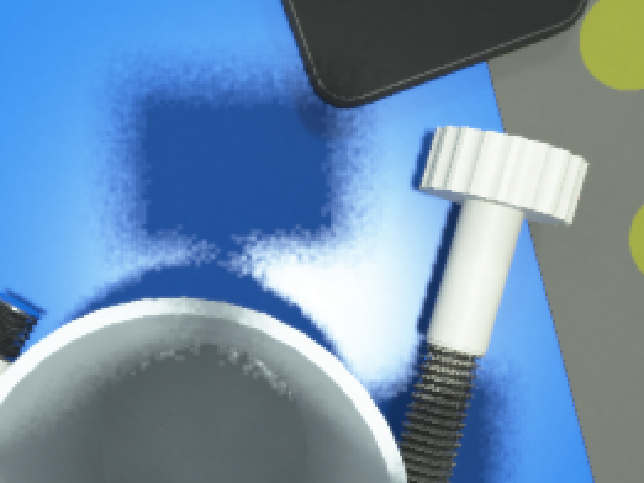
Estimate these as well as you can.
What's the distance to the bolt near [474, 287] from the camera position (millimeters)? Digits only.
279
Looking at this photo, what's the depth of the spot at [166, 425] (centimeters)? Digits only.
29.8
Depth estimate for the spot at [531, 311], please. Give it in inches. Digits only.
12.1
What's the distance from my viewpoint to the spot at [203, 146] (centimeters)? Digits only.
30.4
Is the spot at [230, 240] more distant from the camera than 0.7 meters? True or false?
false
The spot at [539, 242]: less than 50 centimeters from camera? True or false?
true
